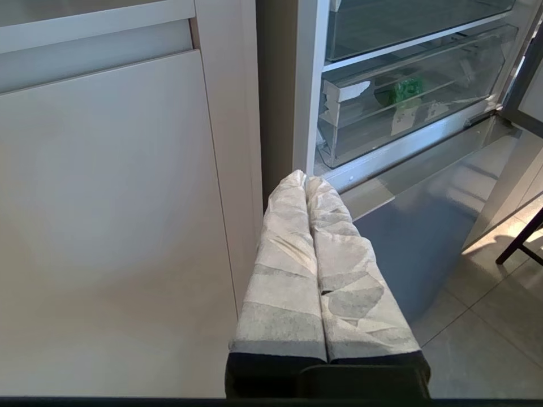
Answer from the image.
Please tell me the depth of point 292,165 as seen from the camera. From the lens, point 292,165 is about 21.4 inches away.
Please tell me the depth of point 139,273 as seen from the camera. From the lens, point 139,273 is about 20.4 inches away.
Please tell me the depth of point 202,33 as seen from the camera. From the lens, point 202,33 is about 14.8 inches away.
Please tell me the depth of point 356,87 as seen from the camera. From the lens, point 356,87 is about 20.8 inches away.
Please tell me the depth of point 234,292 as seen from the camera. From the lens, point 234,292 is about 27.0 inches away.
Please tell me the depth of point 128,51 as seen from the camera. From the lens, point 128,51 is about 14.1 inches away.
